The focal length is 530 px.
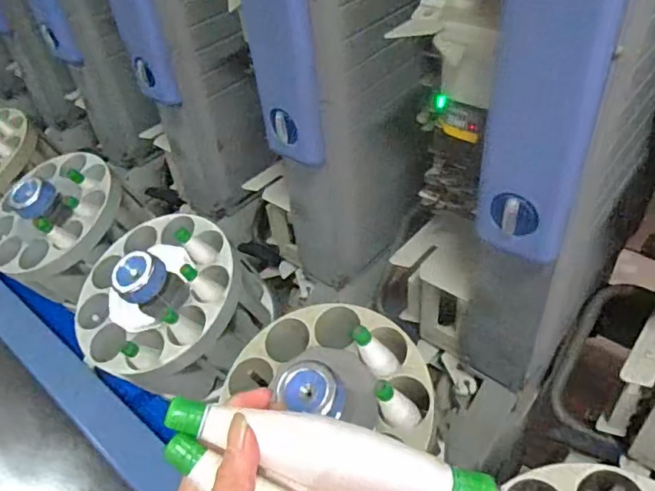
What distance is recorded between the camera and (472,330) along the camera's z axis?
2.368ft

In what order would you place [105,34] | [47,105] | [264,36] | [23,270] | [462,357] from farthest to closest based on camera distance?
[47,105] > [105,34] > [23,270] > [462,357] > [264,36]

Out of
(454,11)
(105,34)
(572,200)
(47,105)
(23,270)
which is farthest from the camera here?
(47,105)

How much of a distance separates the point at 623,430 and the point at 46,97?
1.378 m

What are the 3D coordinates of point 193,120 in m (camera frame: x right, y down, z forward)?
(-0.230, -0.214, 0.910)

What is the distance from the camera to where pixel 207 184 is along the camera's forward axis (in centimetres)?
101.9

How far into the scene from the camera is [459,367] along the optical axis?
0.815m

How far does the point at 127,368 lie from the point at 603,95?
64.4cm

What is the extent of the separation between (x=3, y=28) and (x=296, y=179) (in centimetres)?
90.0

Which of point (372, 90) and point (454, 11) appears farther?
point (372, 90)

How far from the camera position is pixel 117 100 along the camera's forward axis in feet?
3.749

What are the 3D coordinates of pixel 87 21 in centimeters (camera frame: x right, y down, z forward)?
(-45.9, -42.7, 101.0)

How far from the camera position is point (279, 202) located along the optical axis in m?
0.910

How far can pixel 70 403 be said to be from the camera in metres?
1.359

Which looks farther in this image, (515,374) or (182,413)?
(515,374)

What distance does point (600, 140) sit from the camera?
0.475 meters

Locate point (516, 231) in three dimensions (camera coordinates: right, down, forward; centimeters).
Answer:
(18.8, -1.4, 52.6)

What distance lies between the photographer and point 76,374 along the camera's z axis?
1.381 meters

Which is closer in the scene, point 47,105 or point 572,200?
point 572,200

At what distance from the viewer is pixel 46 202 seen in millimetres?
923

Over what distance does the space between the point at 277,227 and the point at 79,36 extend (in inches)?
21.27

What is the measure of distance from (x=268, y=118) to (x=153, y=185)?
641mm
